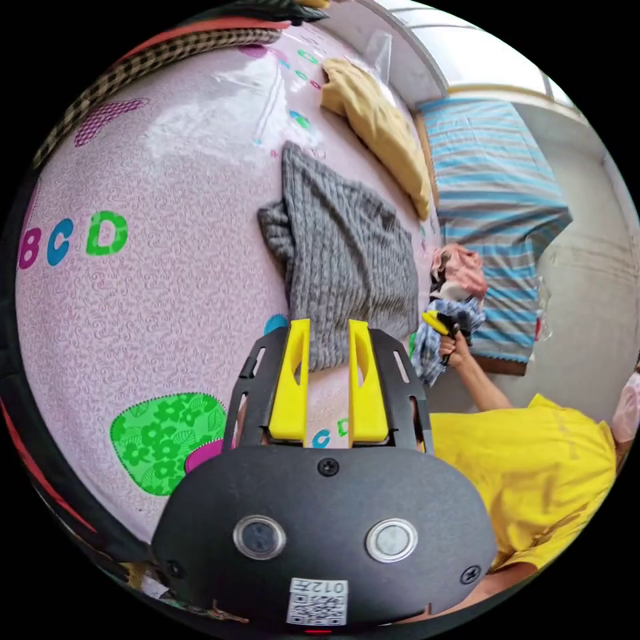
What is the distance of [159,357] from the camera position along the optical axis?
4.66 inches

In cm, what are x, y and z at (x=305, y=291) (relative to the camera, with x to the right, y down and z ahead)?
(-1.9, -3.7, 20.5)

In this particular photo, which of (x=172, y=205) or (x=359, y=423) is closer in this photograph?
(x=359, y=423)

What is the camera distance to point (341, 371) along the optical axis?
11.43 inches

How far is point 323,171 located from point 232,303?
23.8cm

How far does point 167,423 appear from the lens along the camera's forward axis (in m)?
0.119

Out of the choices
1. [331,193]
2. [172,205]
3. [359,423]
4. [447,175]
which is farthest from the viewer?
[447,175]

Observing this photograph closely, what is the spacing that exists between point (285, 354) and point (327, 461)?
0.183 ft

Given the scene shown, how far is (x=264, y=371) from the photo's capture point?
0.276 ft

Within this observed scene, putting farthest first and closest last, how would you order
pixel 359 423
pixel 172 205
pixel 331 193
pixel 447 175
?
pixel 447 175
pixel 331 193
pixel 172 205
pixel 359 423

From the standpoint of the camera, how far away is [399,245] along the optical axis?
39.1cm

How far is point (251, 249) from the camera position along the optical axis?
0.173 metres

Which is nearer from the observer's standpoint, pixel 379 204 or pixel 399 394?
pixel 399 394

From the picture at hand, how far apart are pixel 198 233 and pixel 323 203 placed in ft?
0.520

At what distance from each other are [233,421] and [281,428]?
0.021 metres

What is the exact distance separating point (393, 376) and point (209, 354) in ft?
0.505

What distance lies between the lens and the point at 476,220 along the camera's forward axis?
75.5cm

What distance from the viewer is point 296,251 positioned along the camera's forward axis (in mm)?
194

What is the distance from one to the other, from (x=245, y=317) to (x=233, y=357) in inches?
1.61

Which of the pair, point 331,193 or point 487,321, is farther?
point 487,321

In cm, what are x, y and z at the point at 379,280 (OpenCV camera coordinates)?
(10.3, -8.1, 32.4)

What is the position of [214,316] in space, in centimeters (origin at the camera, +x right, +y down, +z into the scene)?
(-9.8, -0.8, 15.4)

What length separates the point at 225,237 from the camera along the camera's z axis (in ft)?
0.501
